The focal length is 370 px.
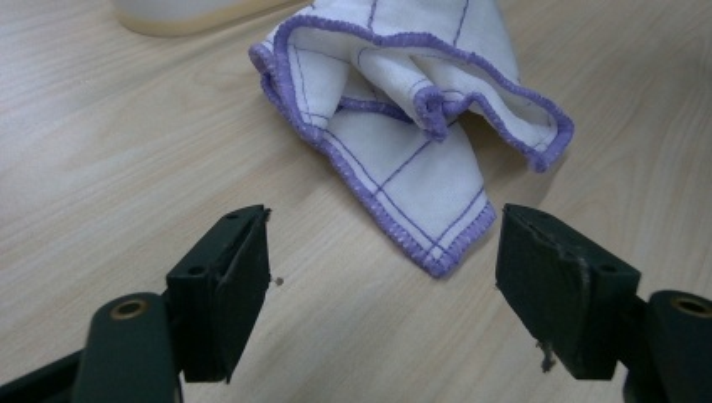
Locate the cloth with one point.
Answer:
(420, 126)

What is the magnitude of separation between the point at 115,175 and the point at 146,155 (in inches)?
0.61

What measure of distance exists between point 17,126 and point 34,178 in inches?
1.38

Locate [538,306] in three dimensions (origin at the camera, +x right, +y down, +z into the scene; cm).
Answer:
(4.1, 2.3, 8.1)

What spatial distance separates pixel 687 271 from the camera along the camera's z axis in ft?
0.53

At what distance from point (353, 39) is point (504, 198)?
3.95 inches

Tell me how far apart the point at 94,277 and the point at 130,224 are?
0.076 feet

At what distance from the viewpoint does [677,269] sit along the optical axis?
0.529 ft

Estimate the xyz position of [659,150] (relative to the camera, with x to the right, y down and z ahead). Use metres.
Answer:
(0.176, -0.030, 0.210)

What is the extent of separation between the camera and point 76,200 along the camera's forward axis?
0.14 m

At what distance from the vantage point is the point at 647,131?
219mm

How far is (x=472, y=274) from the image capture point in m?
0.15

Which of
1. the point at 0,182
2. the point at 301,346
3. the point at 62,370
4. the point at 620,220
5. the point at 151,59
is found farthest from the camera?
the point at 151,59

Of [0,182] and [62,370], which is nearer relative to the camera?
[62,370]

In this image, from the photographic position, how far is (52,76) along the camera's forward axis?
0.18 m

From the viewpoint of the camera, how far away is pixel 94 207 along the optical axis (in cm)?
14.4

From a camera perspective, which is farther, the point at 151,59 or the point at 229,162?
the point at 151,59

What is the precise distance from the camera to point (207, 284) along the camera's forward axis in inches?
2.51
